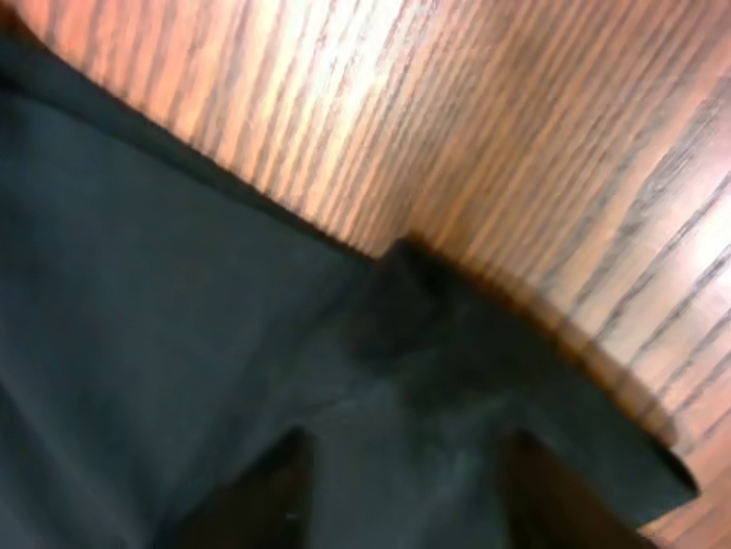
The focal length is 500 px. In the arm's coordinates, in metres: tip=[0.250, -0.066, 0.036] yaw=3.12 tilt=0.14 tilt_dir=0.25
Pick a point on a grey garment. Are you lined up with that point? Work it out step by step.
Grey garment: at (159, 327)
Where the gripper would land: (428, 330)
Error right in the picture: about -0.084 m
Error up in the picture: about -0.010 m
Picture right, in the arm's axes = (cos(yaw), sin(yaw)) = (cos(3.12), sin(3.12)) = (-1.000, 0.022)
Picture up, in the arm's axes = (-sin(yaw), cos(yaw)) = (-0.022, -1.000)
Move = error right * picture right + error up * picture up = -0.084 * (-1.000, 0.022) + (-0.010) * (-0.022, -1.000) = (0.084, 0.008) m
Target = tip + move = (0.250, -0.066) + (0.084, 0.008) = (0.334, -0.058) m
Distance to move = sqrt(0.084^2 + 0.008^2) = 0.084 m
Lined up (within 0.02 m)? 0.084 >= 0.02, so no
